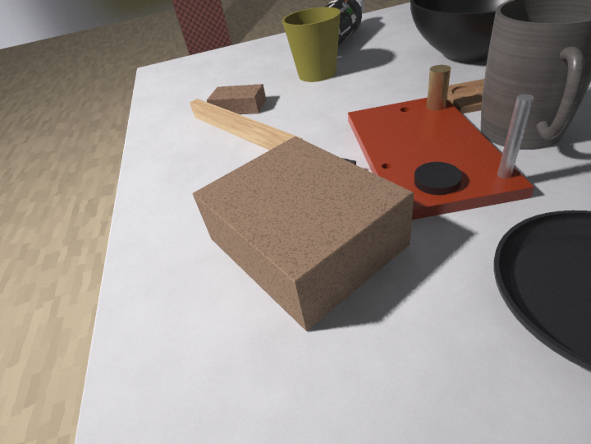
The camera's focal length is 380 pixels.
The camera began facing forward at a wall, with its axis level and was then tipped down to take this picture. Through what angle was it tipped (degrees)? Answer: 42
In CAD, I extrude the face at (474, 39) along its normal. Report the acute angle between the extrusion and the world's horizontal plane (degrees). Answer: 30
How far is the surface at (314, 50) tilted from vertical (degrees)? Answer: 9
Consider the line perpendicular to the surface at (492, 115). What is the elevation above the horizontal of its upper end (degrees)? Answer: 6
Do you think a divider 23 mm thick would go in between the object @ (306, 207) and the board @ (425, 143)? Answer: no
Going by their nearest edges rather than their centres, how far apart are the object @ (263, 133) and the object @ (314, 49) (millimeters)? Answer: 145
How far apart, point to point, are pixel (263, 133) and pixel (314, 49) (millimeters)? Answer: 183
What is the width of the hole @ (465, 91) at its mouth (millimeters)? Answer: 30
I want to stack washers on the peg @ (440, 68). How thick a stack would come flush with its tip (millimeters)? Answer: 43
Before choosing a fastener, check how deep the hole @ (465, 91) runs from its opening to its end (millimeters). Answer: 3
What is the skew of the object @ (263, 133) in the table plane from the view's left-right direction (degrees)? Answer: 45
